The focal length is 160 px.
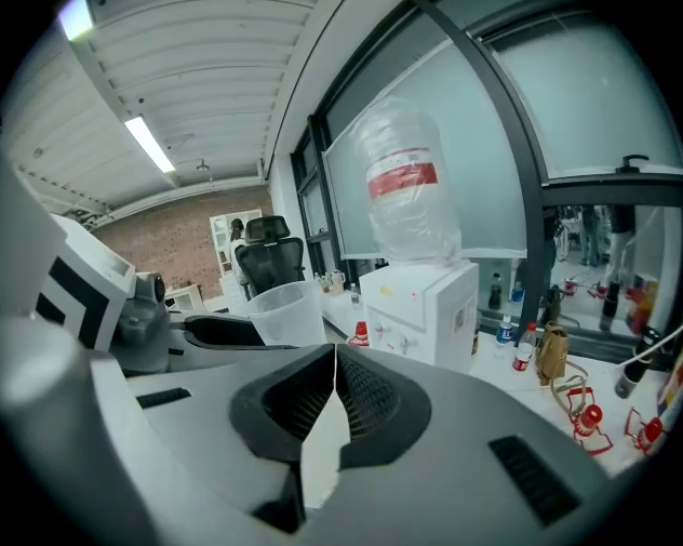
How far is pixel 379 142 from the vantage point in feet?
1.180

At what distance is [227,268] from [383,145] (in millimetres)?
3336

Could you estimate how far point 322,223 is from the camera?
212.1 centimetres

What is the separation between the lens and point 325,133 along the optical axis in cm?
154.7

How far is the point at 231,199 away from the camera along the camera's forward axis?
274.4 centimetres

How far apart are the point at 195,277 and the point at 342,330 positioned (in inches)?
122.91

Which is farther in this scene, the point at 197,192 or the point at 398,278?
the point at 197,192

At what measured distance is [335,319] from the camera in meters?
1.685

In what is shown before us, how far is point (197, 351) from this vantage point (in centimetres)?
8.0

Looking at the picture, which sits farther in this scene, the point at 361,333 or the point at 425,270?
the point at 361,333

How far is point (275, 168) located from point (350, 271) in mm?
2208

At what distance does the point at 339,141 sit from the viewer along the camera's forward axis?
4.406ft

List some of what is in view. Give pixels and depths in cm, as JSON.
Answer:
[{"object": "cup", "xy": [289, 314], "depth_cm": 12.5}]

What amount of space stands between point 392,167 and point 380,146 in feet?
0.234

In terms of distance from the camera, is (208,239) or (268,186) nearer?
(208,239)

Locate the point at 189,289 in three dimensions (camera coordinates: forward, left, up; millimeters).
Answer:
(2256, 2667, -306)

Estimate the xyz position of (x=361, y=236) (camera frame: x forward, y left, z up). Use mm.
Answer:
(1513, -189, 347)

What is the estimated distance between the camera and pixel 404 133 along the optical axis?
1.068 ft
